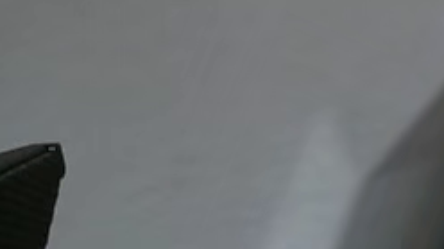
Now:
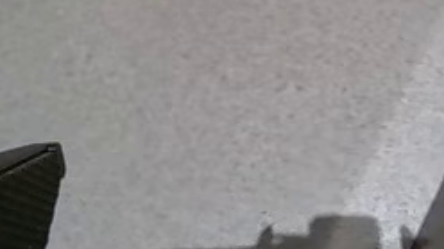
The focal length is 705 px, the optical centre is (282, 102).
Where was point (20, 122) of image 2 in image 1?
out of view
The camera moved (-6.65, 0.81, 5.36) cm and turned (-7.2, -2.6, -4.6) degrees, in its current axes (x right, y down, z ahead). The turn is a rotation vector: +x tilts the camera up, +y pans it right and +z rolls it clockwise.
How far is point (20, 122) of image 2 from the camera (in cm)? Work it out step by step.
Match in image 1: out of view, so can't triangulate
Depth ≈ 58.7 cm
